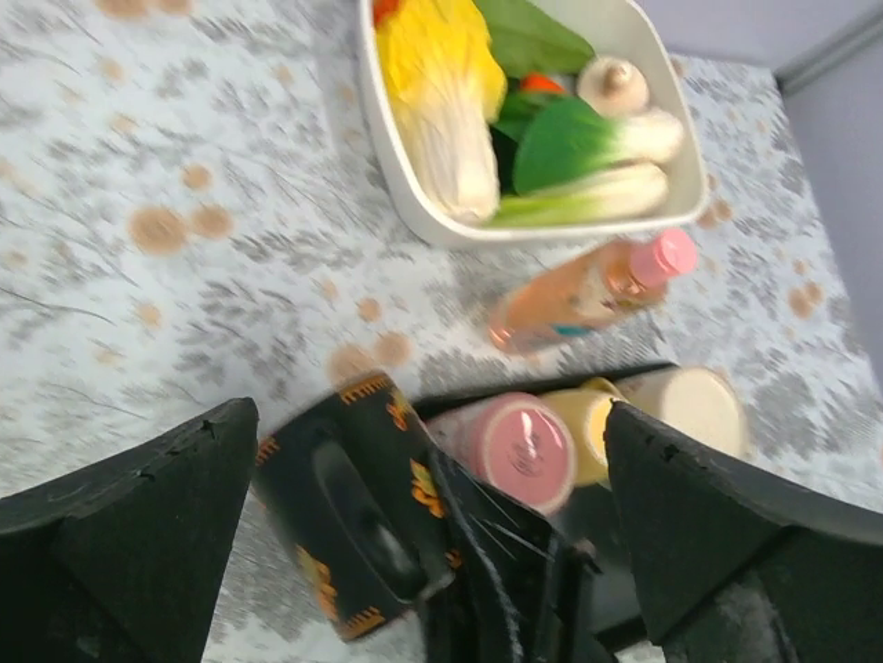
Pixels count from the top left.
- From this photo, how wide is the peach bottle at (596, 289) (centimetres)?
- 5.6 centimetres.
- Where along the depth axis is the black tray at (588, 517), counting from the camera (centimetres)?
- 54.5 centimetres.
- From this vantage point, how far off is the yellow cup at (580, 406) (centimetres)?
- 45.4 centimetres.
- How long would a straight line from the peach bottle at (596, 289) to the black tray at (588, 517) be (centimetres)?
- 23.8 centimetres.
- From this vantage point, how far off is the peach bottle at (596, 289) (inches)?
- 16.5 inches.
